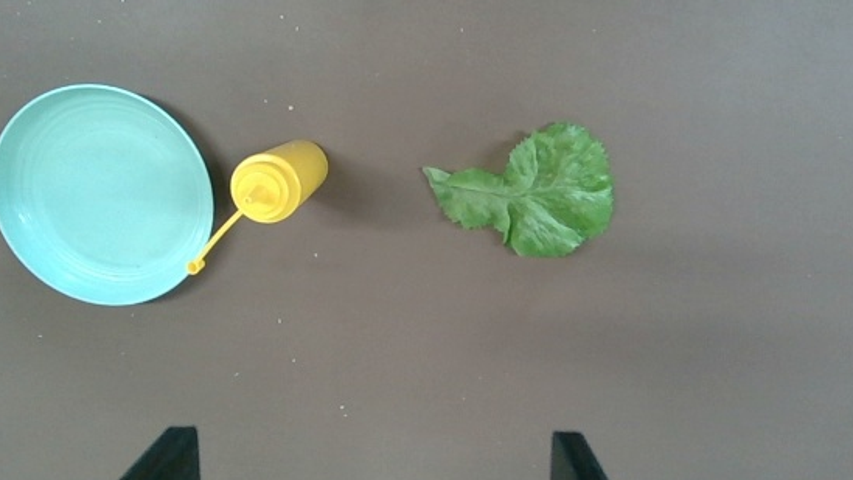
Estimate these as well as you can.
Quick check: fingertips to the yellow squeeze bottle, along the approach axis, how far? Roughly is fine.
About 24 centimetres.
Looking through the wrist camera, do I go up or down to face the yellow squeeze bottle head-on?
Up.
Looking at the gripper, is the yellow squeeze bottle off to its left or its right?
Left.
